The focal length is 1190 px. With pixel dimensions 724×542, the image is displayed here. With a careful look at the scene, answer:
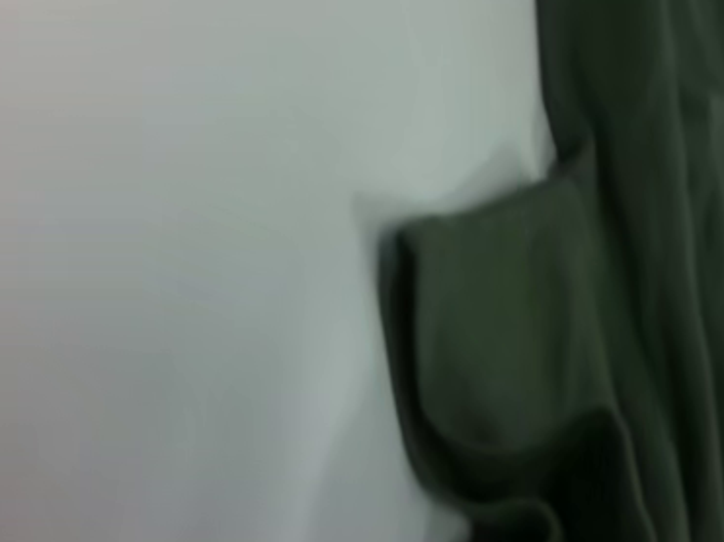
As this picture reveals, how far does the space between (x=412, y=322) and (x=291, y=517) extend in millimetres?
48

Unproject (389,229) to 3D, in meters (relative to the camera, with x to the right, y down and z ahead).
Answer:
(0.005, -0.008, 0.223)

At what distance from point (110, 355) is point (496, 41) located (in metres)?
0.15

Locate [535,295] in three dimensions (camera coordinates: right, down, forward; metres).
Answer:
(0.037, 0.005, 0.255)

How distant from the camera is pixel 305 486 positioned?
0.19m

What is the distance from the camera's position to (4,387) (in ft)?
0.47

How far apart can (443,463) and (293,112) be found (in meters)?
0.07

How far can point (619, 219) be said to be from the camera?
294mm

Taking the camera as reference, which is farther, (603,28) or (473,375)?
(603,28)

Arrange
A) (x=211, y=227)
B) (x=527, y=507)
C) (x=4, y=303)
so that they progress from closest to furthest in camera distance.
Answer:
(x=4, y=303)
(x=211, y=227)
(x=527, y=507)

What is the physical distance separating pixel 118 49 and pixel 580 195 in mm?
142

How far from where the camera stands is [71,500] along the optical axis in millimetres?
149

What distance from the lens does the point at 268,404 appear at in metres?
0.18

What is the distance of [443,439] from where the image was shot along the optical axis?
218 mm

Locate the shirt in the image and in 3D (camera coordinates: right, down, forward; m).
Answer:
[510, 363], at (0.030, 0.019, 0.241)

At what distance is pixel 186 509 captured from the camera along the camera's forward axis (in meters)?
0.17

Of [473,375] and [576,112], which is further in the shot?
[576,112]

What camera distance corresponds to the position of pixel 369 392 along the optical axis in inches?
8.23
